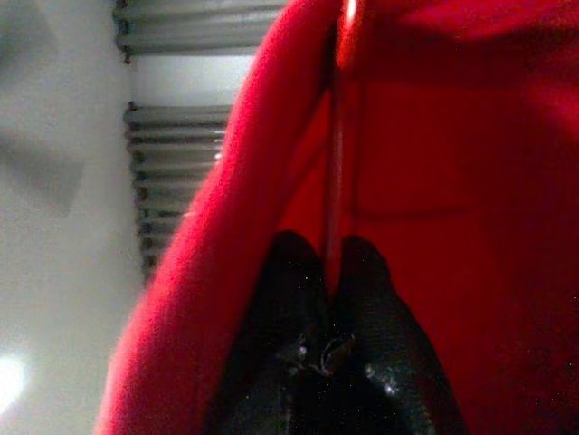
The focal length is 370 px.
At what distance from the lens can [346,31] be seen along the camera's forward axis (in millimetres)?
66

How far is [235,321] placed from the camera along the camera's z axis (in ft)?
0.204

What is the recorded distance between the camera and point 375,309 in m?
0.061

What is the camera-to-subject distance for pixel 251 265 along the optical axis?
0.063 m

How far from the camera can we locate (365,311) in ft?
0.201

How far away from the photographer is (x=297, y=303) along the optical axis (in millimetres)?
61

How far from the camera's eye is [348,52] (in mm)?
67

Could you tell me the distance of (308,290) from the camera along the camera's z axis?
6.2cm

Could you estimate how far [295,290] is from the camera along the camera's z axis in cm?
6.2
